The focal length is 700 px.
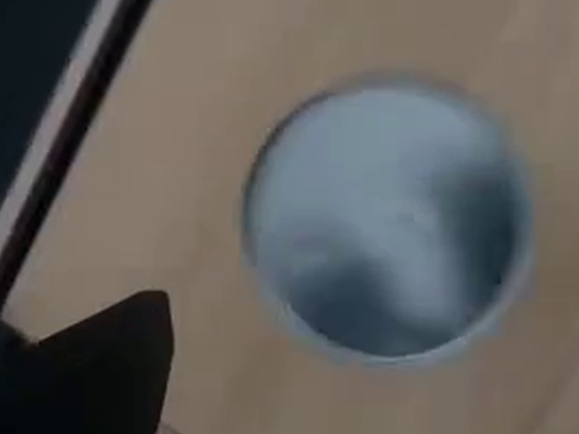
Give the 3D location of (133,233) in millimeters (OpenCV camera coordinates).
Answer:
(-59, 6, 280)

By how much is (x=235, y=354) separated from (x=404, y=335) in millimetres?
66

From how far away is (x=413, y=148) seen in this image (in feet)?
0.804

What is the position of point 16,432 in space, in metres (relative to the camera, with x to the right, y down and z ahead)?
(-0.025, 0.020, 0.069)

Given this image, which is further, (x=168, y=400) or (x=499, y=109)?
(x=168, y=400)

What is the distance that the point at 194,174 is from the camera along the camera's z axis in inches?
10.76

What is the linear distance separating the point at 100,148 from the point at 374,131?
0.357 ft

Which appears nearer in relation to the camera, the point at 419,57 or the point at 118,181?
the point at 419,57

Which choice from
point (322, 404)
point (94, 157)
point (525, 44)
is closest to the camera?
point (525, 44)

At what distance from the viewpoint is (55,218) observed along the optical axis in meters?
0.289

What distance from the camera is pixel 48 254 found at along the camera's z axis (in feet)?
0.952

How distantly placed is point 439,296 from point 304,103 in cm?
8.6

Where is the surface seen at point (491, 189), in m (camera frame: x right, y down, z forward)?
(0.070, -0.009, 0.239)

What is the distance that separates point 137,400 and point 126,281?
19.0 centimetres

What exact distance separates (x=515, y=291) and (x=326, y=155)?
0.083m

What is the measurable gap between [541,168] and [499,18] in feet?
0.181

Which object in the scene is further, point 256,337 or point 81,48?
point 81,48

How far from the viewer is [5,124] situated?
4.196ft

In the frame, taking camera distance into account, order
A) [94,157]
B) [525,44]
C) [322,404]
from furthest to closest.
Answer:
[94,157]
[322,404]
[525,44]

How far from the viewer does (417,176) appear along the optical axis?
0.245 metres

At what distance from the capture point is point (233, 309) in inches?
10.61

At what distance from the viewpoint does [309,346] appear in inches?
10.26

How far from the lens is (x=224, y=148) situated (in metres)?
0.270
